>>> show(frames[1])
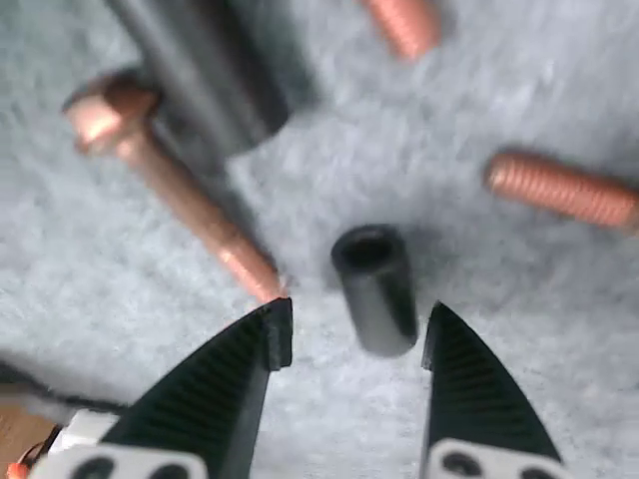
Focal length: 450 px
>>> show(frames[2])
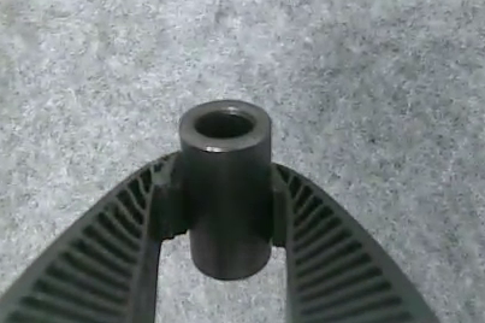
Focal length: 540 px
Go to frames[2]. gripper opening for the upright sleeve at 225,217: 2 cm
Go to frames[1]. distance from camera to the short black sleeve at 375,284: 10 cm
